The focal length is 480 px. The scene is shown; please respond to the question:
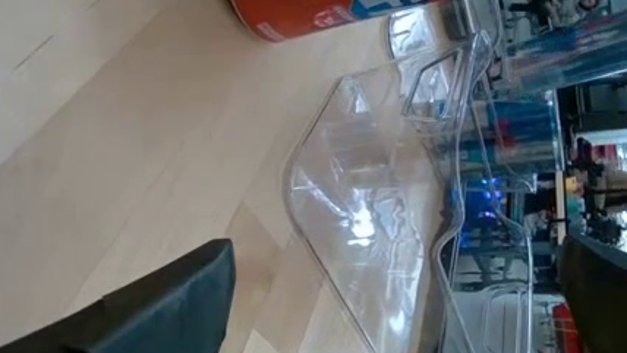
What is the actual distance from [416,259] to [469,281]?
58 mm

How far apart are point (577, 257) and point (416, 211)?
1.352 ft

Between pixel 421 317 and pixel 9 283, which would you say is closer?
pixel 9 283

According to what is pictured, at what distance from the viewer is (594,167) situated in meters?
3.25

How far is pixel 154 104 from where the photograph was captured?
218 millimetres

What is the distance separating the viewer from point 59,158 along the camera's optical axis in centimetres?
17.9

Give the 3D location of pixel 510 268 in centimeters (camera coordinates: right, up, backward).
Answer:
(19.3, -9.0, -45.5)

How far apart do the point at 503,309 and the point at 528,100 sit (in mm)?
219

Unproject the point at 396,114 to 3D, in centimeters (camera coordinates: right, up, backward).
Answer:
(8.3, 6.1, -47.7)

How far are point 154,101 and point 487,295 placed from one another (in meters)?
0.36

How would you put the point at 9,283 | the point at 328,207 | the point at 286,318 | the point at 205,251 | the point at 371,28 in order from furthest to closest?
the point at 371,28, the point at 328,207, the point at 286,318, the point at 9,283, the point at 205,251

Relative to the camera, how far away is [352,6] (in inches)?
9.51

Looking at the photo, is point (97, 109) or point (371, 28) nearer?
point (97, 109)

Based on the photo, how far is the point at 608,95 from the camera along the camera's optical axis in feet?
11.20

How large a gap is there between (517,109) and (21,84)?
460 millimetres

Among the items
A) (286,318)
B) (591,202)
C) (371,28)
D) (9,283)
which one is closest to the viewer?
(9,283)

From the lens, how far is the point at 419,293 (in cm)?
48.4

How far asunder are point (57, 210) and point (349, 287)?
0.746 ft

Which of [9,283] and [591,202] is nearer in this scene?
[9,283]

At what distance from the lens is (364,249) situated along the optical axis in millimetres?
386

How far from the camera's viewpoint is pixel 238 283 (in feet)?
0.83

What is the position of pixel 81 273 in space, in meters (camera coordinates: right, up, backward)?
(-0.085, -0.036, -0.181)

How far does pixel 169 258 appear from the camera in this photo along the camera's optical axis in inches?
8.57
